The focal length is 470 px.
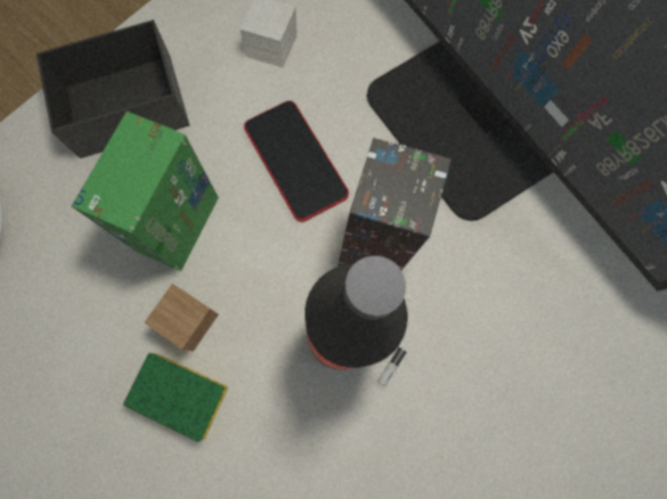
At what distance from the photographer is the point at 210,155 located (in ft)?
1.901

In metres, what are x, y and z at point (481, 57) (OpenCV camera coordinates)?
(0.152, -0.198, 0.503)

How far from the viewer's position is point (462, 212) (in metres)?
0.563

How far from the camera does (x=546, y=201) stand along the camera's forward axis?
1.906 feet

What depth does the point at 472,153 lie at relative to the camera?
22.93 inches

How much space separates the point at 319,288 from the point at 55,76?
0.471 metres

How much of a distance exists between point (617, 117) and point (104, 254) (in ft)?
1.743

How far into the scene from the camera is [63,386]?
0.502 m

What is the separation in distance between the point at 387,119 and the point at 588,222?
26.3 centimetres

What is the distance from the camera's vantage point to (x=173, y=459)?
0.489 meters

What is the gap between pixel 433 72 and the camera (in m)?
0.609

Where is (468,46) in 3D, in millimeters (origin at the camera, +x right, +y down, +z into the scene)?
(140, -214, 511)

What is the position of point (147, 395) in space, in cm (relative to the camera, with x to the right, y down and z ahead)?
(-19.3, 15.2, 47.9)

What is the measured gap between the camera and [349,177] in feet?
1.900

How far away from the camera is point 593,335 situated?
54.3cm
